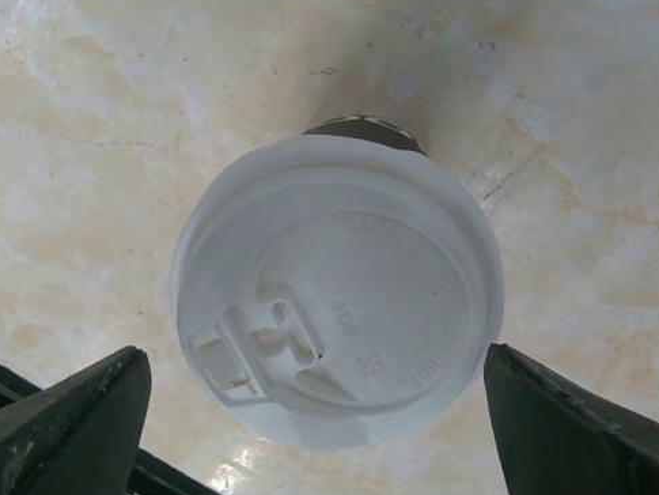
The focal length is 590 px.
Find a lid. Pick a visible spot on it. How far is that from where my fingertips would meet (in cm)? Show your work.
Where the fingertips would meet: pixel (316, 356), depth ≈ 14.9 cm
Lid: pixel (337, 271), depth ≈ 14.1 cm
Forward = object depth - fingertip depth = 14.1 - 14.9 = -0.8 cm
Right of the fingertips ≈ 0.5 cm
Down from the fingertips ≈ -2.1 cm
Total distance = √(forward² + right² + down²) = √((-0.8)² + 0.5² + (-2.1)²) = 2.3 cm
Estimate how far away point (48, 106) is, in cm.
25.3
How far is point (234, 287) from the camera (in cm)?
14.7
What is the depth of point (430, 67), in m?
0.231
